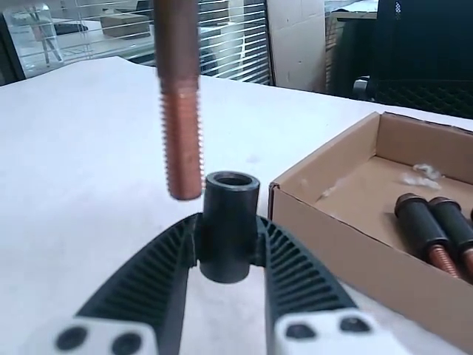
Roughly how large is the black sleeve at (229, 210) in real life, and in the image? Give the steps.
Real span ~ 4.2 cm
Opposite edges: (222, 283), (233, 170)
Span in the image = sqrt((233 - 222)**2 + (283 - 170)**2) = 114 px
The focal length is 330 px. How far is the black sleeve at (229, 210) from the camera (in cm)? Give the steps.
Depth = focal length * real span / span in the image = 330 * 4.2 / 114 = 12.2 cm
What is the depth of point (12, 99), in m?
0.561
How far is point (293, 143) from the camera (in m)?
0.358
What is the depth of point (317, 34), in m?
1.193
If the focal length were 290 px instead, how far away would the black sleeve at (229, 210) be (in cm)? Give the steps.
Depth = focal length * real span / span in the image = 290 * 4.2 / 114 = 10.7 cm
